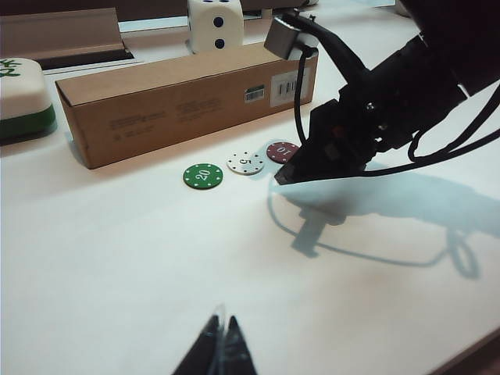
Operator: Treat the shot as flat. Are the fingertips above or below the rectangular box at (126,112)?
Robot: Below
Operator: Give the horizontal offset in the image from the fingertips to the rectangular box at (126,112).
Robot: Left by 11.7 cm
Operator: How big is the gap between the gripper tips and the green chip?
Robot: Around 25.7 cm
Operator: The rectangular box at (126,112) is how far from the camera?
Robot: Around 33.7 cm
